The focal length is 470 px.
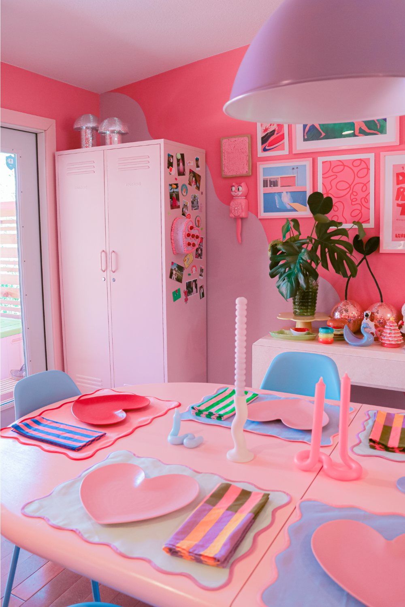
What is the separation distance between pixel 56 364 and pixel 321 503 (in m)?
2.77

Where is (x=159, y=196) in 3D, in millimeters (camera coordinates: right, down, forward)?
(-267, -667, 2947)

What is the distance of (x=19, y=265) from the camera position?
10.8 ft

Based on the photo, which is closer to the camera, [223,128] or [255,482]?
[255,482]

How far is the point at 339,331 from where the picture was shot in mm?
2734

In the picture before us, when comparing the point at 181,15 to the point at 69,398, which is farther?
the point at 181,15

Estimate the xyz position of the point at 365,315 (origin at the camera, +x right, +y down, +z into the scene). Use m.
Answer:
(0.95, 0.07, 2.74)

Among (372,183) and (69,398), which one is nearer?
(69,398)

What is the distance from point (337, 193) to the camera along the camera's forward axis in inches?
116

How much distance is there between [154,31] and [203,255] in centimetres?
143

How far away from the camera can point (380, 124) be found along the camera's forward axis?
276 centimetres

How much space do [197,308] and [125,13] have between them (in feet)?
6.04

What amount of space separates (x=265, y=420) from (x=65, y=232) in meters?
2.35

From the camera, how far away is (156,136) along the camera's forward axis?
137 inches

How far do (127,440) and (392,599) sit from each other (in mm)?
838

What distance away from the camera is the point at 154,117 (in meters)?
3.48

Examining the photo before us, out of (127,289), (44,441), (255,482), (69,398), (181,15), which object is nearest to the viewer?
(255,482)

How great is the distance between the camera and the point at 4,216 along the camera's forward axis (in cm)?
318

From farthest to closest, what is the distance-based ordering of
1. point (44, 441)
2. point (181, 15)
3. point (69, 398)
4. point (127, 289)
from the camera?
point (127, 289) → point (181, 15) → point (69, 398) → point (44, 441)

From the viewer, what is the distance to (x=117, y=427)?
4.99ft

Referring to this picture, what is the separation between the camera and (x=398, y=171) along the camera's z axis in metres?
2.75

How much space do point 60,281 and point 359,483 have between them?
9.03ft

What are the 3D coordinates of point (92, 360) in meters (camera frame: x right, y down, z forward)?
(-0.79, 0.41, 3.37)
